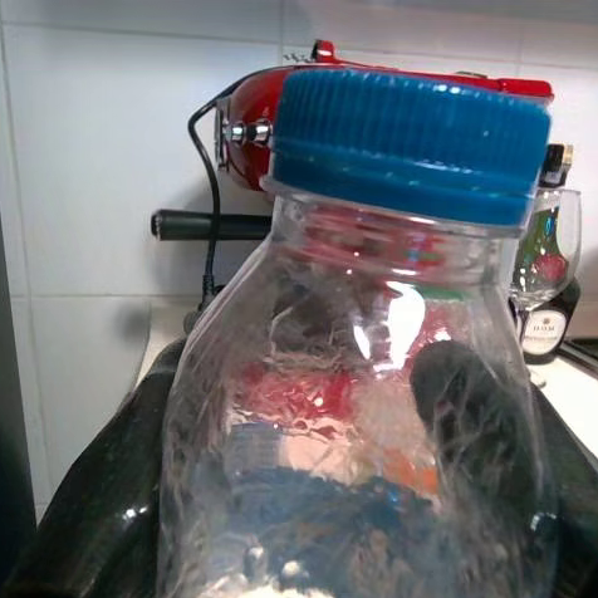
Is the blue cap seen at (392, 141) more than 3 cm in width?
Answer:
no
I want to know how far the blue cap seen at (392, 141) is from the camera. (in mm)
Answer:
59 mm
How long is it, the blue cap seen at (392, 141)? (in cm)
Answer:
3.4 cm
